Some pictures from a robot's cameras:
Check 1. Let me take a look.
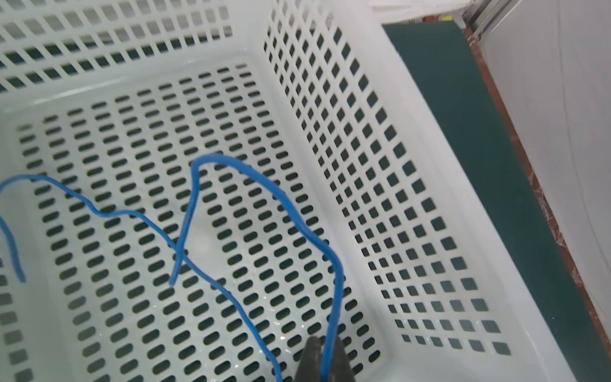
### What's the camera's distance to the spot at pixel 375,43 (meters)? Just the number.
0.140

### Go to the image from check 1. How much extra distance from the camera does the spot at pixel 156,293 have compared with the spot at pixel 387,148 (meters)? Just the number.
0.035

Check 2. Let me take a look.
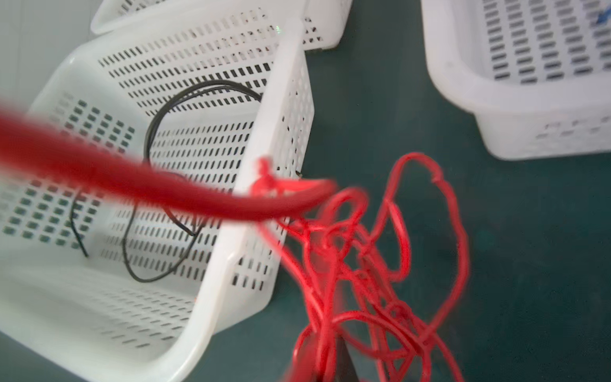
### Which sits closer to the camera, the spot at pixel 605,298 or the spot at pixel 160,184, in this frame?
spot at pixel 160,184

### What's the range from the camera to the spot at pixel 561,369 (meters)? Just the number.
0.130

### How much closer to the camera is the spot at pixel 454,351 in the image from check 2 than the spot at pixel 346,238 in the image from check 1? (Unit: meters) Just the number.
0.050

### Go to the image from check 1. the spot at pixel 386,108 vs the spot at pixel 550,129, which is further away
spot at pixel 550,129

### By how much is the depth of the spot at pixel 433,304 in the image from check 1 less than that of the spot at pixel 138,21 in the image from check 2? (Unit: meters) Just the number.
0.147

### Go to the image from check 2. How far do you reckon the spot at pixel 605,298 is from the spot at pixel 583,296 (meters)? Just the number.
0.009

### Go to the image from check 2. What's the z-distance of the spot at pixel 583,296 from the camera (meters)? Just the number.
0.137

